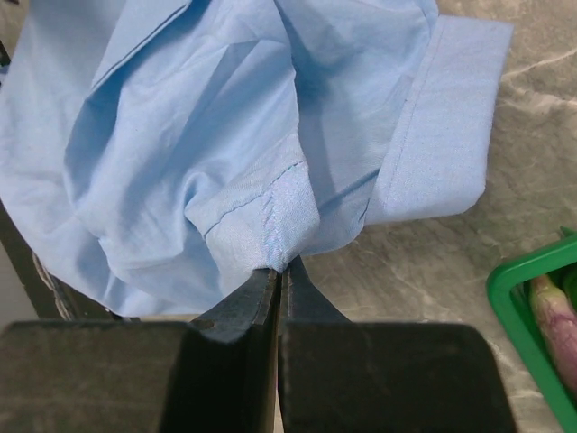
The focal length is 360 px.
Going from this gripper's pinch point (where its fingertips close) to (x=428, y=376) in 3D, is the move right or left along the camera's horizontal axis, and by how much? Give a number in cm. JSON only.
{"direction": "right", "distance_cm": 1.7}

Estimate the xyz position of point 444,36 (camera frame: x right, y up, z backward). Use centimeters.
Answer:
(8.7, 10.3, -20.4)

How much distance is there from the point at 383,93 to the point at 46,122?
1.002 feet

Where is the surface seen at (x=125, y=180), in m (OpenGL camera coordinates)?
(-0.098, 0.019, -0.205)

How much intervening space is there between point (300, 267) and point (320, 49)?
16.7 cm

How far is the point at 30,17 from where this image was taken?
33.4 cm

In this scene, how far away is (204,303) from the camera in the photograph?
21.9 centimetres

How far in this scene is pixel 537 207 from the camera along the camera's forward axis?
25.2 cm

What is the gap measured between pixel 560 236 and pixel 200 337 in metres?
0.29

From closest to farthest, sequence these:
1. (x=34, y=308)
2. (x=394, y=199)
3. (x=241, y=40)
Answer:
(x=394, y=199), (x=241, y=40), (x=34, y=308)

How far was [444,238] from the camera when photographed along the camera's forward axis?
277 millimetres

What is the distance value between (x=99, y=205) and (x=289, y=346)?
213mm

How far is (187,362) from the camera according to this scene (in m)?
0.04

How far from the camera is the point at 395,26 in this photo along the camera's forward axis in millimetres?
220

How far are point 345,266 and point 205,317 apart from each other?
0.24 meters

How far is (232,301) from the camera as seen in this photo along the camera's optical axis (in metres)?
0.09

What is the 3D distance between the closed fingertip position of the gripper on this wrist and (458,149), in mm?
99

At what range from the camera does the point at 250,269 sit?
0.434 ft

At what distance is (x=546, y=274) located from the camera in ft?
0.79

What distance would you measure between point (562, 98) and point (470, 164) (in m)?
0.14

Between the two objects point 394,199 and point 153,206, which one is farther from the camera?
point 153,206

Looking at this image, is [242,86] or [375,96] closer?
[242,86]

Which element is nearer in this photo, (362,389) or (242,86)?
(362,389)

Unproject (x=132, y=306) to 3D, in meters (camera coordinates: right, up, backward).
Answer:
(-0.121, -0.068, -0.263)

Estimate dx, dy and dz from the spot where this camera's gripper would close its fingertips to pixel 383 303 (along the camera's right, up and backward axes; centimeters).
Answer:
(8.0, -5.7, -15.0)

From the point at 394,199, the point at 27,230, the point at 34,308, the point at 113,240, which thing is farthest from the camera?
the point at 34,308

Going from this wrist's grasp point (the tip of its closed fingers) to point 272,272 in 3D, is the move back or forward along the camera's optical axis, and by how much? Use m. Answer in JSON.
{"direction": "back", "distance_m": 0.033}
